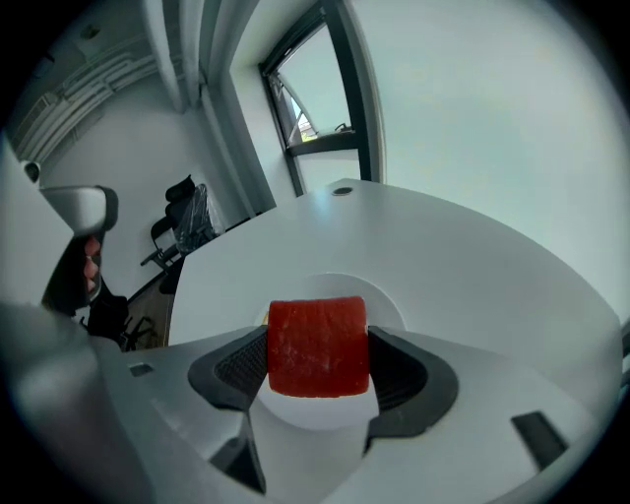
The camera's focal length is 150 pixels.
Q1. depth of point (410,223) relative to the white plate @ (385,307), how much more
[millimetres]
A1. Close to 97 mm.

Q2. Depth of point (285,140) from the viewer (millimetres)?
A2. Its depth is about 1144 mm.

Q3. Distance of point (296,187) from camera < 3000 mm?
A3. yes

